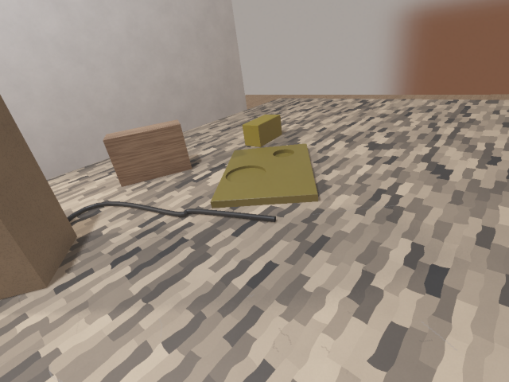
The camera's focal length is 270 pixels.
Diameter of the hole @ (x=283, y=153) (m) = 0.032 metres
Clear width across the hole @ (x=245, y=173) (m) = 0.054 metres
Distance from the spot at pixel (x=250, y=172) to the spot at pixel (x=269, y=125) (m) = 0.147 metres
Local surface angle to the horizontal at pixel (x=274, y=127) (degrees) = 90°
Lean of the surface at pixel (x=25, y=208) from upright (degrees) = 0°
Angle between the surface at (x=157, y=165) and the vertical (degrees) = 0°
